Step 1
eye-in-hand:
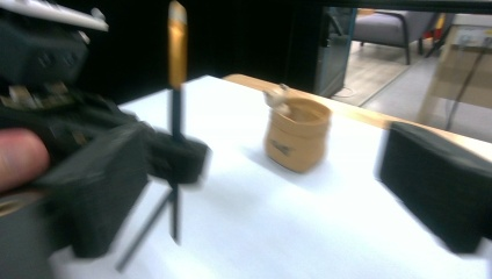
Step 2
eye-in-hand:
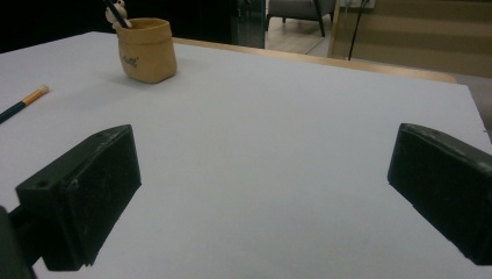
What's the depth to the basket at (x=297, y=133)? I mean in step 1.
30.2 centimeters.
